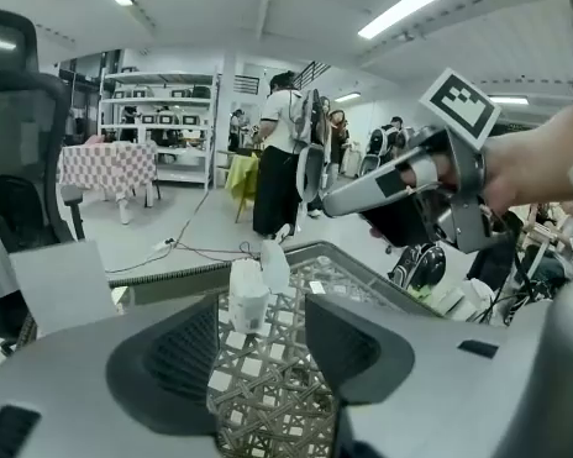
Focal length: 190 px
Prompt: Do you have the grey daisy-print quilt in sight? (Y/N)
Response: N

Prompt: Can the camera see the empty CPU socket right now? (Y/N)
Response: N

Prompt: Where in the image do you see any container, and how far from the camera (in cm)?
Response: <245, 296>, 21 centimeters

